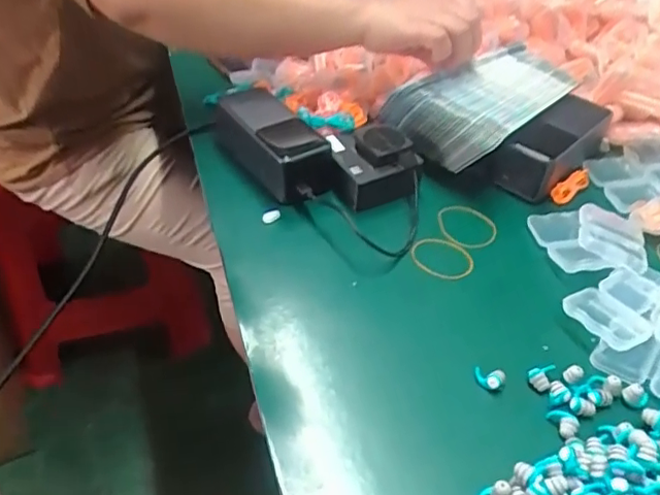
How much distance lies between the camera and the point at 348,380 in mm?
399

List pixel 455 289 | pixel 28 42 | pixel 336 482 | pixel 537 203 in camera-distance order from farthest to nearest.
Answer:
1. pixel 28 42
2. pixel 537 203
3. pixel 455 289
4. pixel 336 482

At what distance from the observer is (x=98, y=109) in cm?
86.6

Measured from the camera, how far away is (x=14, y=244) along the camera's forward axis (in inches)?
57.23

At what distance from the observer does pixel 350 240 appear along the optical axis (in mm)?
467

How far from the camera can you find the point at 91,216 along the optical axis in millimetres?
882

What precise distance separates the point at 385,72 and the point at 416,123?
14.1 cm

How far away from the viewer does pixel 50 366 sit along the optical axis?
1255mm

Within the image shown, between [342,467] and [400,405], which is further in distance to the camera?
[400,405]

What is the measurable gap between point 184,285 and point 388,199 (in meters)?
0.733

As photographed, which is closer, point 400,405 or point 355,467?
point 355,467

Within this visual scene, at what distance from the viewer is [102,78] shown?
0.773 metres

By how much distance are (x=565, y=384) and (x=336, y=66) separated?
1.339 feet

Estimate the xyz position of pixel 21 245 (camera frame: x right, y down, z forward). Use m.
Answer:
(-0.775, -0.004, 1.461)

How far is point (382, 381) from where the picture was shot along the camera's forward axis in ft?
1.333

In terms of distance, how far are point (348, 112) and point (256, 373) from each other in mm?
289

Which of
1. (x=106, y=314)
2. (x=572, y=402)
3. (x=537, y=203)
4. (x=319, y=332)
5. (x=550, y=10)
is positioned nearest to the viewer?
(x=572, y=402)

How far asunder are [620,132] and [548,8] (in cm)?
19.2

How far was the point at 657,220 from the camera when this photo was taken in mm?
489

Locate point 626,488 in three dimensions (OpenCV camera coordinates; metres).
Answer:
(0.152, 0.124, 0.299)

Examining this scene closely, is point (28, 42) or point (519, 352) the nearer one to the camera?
point (519, 352)

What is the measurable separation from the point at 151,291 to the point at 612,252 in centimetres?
92.6

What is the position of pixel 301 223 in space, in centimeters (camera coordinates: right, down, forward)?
(-2.4, -2.0, 48.9)
